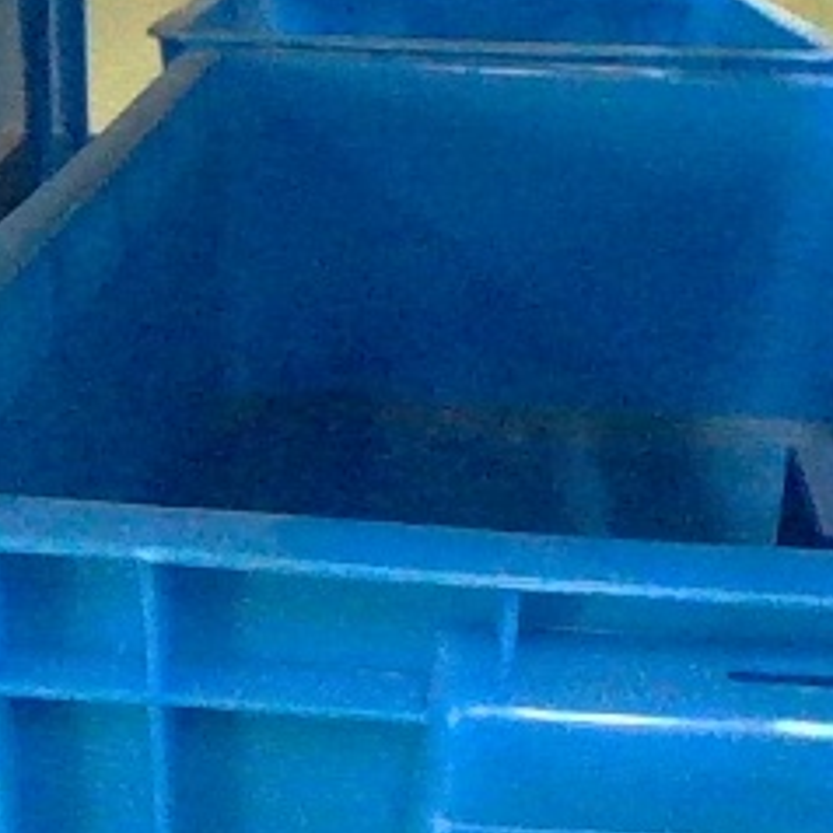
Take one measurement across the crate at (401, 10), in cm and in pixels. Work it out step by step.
Actual size: about 32.1 cm
Edge pixels: (183, 8), (792, 15)
Size in the image = sqrt((792 - 183)^2 + (15 - 8)^2) = 609 px
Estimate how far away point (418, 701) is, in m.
0.204
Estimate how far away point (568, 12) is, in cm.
100.4
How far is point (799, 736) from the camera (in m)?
0.195
